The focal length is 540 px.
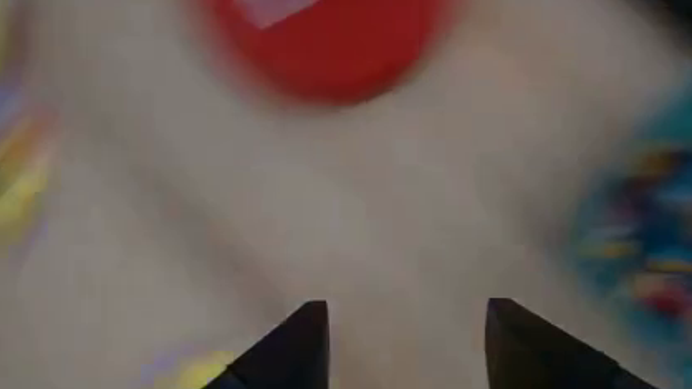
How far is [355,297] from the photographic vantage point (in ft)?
0.932

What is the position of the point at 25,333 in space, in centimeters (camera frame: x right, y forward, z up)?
(-18.1, 29.6, -7.9)

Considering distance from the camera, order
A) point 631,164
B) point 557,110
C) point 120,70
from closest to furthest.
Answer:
point 631,164
point 557,110
point 120,70

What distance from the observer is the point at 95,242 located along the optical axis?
0.301 m

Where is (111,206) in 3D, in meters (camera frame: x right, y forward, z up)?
(-0.133, 0.303, -0.007)

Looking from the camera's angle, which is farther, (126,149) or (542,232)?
(126,149)

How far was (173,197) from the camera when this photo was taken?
11.84 inches

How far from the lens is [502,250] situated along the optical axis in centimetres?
28.1

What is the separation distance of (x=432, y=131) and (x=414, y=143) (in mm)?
12

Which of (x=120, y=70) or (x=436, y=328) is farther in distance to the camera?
(x=120, y=70)

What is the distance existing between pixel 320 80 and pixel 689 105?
0.597ft

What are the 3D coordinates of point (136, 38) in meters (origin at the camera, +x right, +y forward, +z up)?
(-0.122, 0.317, 0.090)

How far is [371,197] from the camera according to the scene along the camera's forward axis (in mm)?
292

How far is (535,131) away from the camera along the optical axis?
290 mm

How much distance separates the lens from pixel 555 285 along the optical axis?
27.6cm

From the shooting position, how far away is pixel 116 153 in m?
0.308

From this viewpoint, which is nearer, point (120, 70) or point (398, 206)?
point (398, 206)

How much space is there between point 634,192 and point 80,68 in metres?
0.309

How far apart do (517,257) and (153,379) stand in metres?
0.206

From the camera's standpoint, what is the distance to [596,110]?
0.289m

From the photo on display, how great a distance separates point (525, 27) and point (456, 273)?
0.140 metres

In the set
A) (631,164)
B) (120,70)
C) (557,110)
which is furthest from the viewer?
(120,70)

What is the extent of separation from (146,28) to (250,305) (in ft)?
0.563
